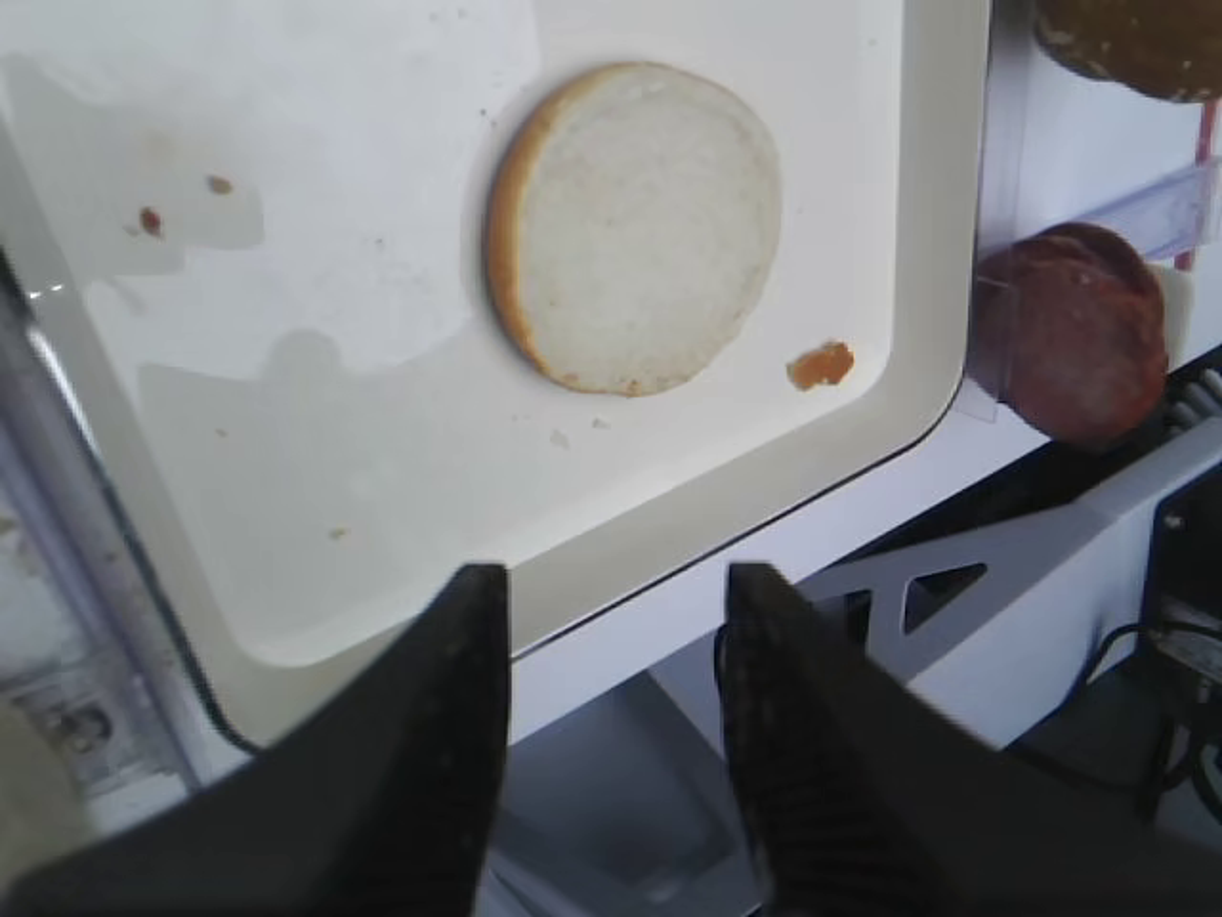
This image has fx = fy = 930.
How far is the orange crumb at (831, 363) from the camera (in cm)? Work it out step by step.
Actual span ~ 2.4 cm
Edges: (792, 383), (854, 352)
Span in pixels = sqrt((854 - 792)**2 + (383 - 352)**2) = 69 px
Distance from the camera = focal length * actual span / span in pixels = 930 * 2.4 / 69 = 32.3 cm
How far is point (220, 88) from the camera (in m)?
0.185
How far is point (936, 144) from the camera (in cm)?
28.9
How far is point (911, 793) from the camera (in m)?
0.067
